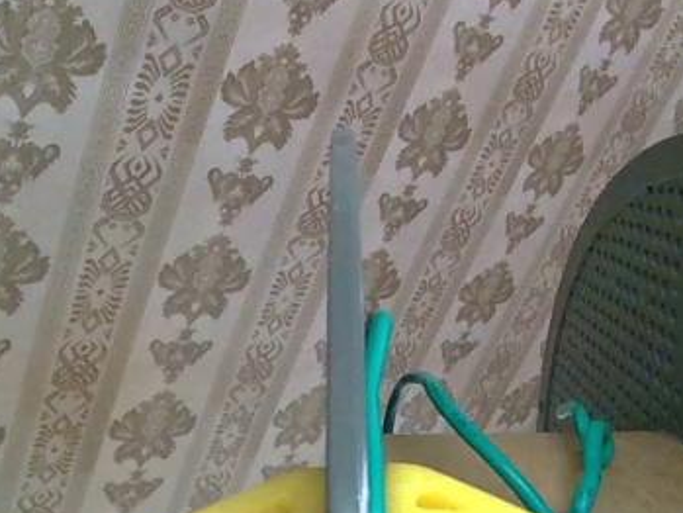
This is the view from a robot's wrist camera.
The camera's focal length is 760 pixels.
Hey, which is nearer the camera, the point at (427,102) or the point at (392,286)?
the point at (427,102)

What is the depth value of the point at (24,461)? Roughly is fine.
54 cm

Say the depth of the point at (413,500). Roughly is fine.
8 cm

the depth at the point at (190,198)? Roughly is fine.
49 cm

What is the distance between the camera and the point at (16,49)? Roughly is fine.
39 cm

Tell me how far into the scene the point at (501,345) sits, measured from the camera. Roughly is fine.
76 cm

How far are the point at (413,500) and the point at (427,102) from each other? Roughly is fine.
48 cm

